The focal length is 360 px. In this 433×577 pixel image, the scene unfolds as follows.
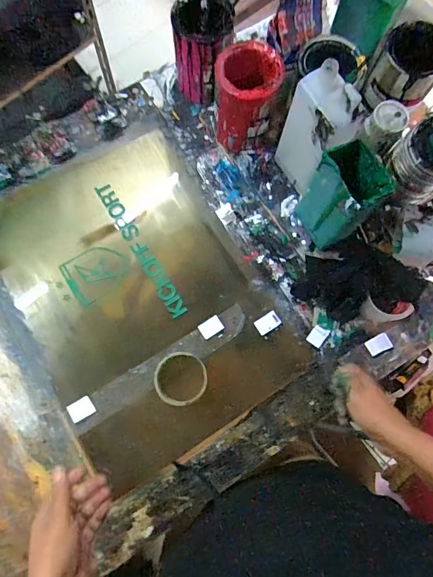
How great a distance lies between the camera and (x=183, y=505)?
57.4cm

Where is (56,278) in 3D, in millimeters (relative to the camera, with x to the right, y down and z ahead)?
(-295, -19, 663)

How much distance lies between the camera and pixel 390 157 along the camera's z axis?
616 millimetres

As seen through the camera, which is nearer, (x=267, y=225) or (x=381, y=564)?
(x=381, y=564)

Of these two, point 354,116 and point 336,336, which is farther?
point 336,336

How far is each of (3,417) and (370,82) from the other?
2.847 feet

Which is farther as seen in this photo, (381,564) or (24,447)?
(24,447)

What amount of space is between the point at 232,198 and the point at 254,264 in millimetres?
138

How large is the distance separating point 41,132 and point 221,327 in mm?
523

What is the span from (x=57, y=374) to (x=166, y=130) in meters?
0.51

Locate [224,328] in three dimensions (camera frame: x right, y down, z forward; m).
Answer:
(0.015, 0.070, 0.633)

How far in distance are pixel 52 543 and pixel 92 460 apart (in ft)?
0.64

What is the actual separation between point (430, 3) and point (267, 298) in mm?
2065

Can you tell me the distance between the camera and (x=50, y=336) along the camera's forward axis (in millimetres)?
634

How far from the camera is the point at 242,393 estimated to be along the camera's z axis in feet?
2.03

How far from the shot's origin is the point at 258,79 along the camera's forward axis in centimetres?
58.1

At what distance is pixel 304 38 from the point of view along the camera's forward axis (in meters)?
0.61

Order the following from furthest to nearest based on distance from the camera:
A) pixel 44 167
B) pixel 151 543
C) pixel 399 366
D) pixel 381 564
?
pixel 44 167
pixel 399 366
pixel 151 543
pixel 381 564

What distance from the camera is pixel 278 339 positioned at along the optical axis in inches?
25.19

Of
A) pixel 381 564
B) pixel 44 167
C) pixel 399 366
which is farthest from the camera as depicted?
pixel 44 167

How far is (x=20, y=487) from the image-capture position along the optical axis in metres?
0.58

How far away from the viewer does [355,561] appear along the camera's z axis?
0.50 metres

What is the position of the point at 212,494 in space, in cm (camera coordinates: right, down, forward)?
(-0.6, 33.3, 57.9)
